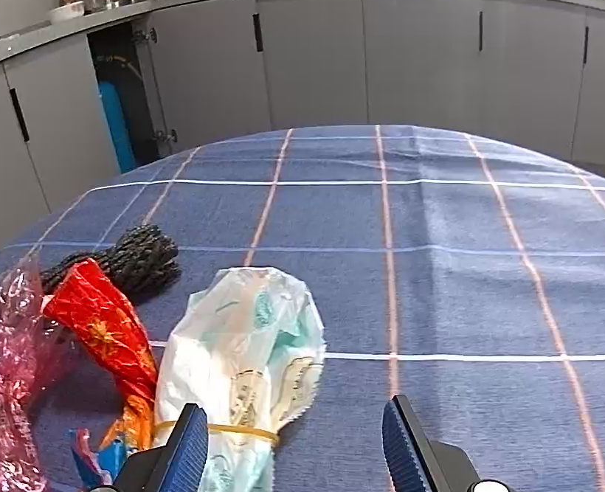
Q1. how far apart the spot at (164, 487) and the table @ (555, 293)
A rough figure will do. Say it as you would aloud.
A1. Twenty-three centimetres.

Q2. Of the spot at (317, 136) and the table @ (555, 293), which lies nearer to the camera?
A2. The table @ (555, 293).

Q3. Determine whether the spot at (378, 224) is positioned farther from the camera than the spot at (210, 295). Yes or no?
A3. Yes.

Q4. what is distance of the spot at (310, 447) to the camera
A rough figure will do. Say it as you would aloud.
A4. Seventeen centimetres.

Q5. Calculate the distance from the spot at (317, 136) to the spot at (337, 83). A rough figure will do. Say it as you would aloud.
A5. One hundred thirty-one centimetres.

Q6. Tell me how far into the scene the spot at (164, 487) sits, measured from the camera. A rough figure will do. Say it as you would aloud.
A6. Eight centimetres.

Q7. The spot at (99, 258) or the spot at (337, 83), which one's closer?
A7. The spot at (99, 258).

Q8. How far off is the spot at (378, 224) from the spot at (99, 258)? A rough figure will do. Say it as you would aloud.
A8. Eighteen centimetres.

